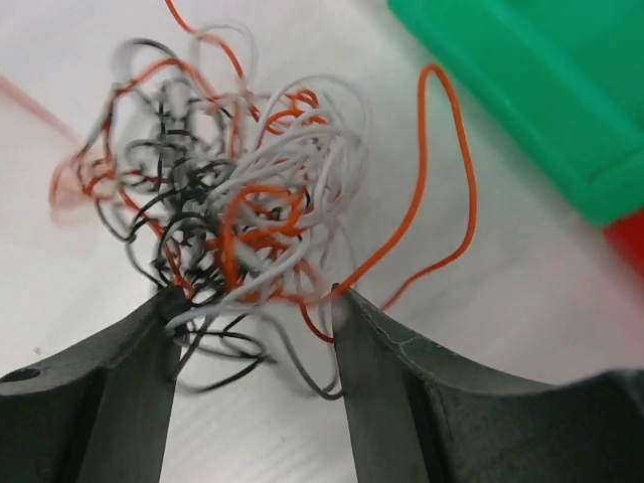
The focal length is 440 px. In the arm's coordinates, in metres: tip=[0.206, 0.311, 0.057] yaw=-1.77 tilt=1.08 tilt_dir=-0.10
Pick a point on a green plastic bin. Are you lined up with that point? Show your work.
Green plastic bin: at (572, 65)
Spot straight below the gripper: (276, 299)
Gap right in the image ≈ 0.108 m
Gap up in the image ≈ 0.074 m
Image right, in the arm's axes = (cos(yaw), sin(yaw)) = (cos(-1.77), sin(-1.77)) = (-0.198, -0.980)
Image up, in the arm's axes = (-sin(yaw), cos(yaw)) = (0.980, -0.198)
Move = gap right · image right + gap up · image up = 0.108 · (-0.198, -0.980) + 0.074 · (0.980, -0.198) = (0.051, -0.120) m
New position = tip + move = (0.206, 0.311) + (0.051, -0.120) = (0.257, 0.191) m
Length of the move = √(0.051² + (-0.120)²) = 0.130 m
Lined up (within 0.02 m)? 0.130 ≥ 0.02, so no
